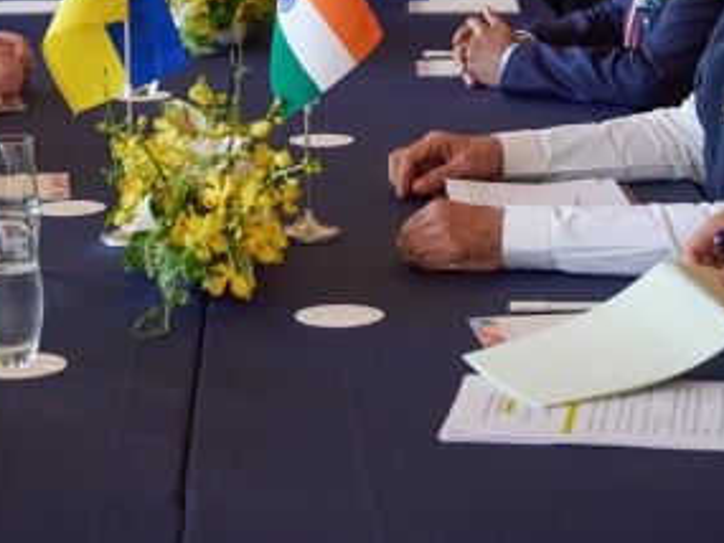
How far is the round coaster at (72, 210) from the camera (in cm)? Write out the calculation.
Endpoints: (39, 210), (106, 207)
Real span ≈ 8.9 cm
Span in the image = sqrt((106 - 39)^2 + (210 - 207)^2) = 67 px
Focal length ≈ 2280 px
Distance from the camera = focal length * real span / span in the image = 2280 * 8.9 / 67 = 302.9 cm
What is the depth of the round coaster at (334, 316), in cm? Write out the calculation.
Endpoints: (294, 316), (384, 316)
Real span ≈ 9.7 cm
Span in the image = 384 - 294 = 90 px
Distance from the camera = focal length * real span / span in the image = 2280 * 9.7 / 90 = 245.7 cm
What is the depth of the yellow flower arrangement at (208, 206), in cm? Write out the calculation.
Endpoints: (201, 79), (203, 299)
Real span ≈ 24.1 cm
Span in the image = sqrt((203 - 201)^2 + (299 - 79)^2) = 220 px
Distance from the camera = focal length * real span / span in the image = 2280 * 24.1 / 220 = 249.8 cm
